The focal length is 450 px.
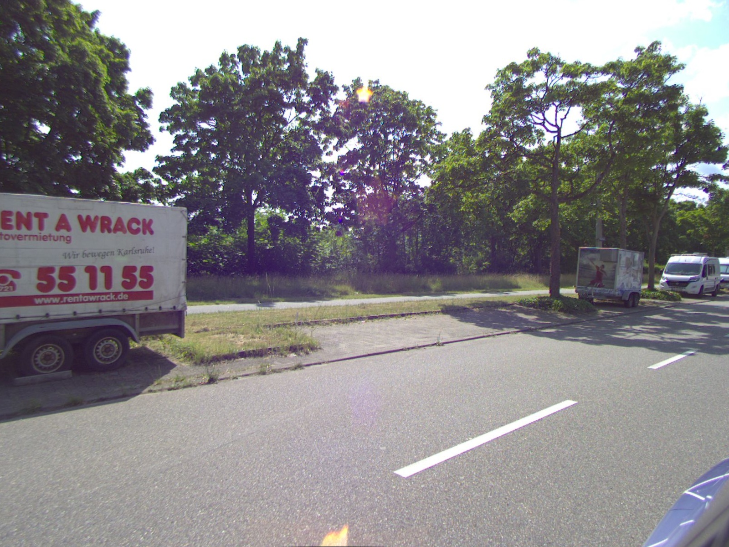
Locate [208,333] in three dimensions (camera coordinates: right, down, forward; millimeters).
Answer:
(-3025, 1125, 8631)

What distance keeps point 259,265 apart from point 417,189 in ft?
36.7

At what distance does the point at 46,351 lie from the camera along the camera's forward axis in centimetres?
554

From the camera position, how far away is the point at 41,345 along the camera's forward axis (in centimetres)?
539

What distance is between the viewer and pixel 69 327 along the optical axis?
5.71 meters

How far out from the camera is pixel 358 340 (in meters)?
9.26

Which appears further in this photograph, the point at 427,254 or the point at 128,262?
the point at 427,254

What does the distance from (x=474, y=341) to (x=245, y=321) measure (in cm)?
504

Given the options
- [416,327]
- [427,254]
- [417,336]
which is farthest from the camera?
[427,254]

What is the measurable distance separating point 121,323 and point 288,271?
2159 cm

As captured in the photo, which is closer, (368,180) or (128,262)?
(128,262)

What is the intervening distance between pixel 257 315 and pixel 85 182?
1103 centimetres

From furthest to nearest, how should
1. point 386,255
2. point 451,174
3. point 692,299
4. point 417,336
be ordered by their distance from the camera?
point 386,255 > point 692,299 > point 451,174 > point 417,336

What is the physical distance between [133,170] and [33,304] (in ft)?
67.4

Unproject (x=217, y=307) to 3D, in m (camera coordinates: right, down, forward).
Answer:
(-4.19, 0.93, 12.63)

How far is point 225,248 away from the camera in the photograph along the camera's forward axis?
2806cm

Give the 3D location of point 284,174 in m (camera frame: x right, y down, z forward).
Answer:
(-3.71, -4.36, 20.54)

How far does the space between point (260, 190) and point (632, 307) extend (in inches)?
716

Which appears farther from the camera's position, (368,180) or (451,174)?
(368,180)

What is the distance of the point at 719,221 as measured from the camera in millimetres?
33620

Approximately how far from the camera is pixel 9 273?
537 cm

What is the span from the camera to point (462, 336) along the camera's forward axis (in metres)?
10.3

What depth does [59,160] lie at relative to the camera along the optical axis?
15.3 meters
